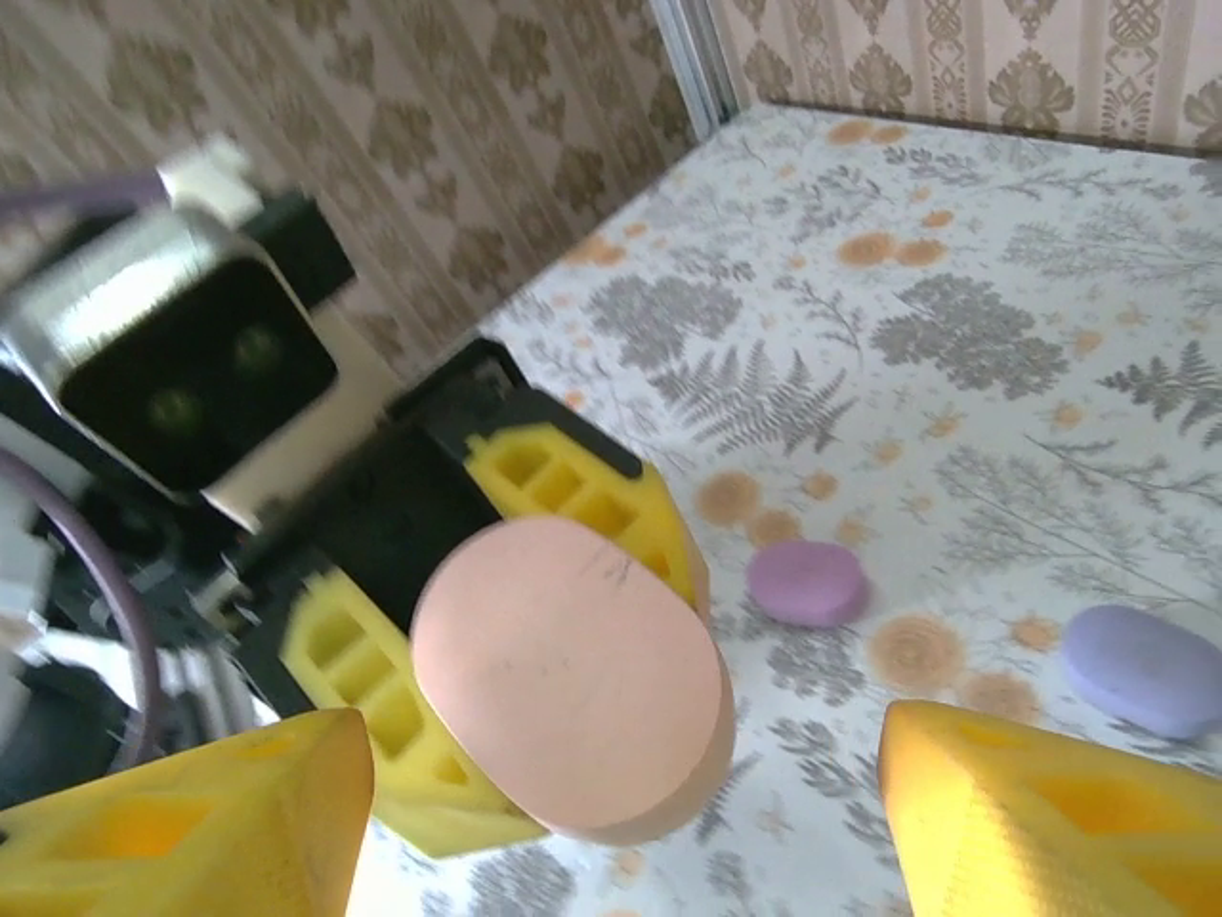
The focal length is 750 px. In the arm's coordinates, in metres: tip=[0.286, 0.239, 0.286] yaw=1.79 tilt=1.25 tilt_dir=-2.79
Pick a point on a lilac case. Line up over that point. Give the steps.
Lilac case: pixel (1152, 673)
Going straight down, the gripper lands at: (669, 787)
Gap right in the image ≈ 0.127 m
Gap up in the image ≈ 0.102 m
Image right, in the arm's axes = (cos(yaw), sin(yaw)) = (cos(1.79), sin(1.79)) = (-0.217, 0.976)
Image up, in the arm's axes = (-sin(yaw), cos(yaw)) = (-0.976, -0.217)
Move = gap right × image right + gap up × image up = 0.127 × (-0.217, 0.976) + 0.102 × (-0.976, -0.217) = (-0.127, 0.102) m
New position = tip + move = (0.286, 0.239) + (-0.127, 0.102) = (0.159, 0.341) m
Distance to move = √((-0.127)² + 0.102²) = 0.163 m
Already lined up (within 0.02 m)? 0.163 ≥ 0.02, so no
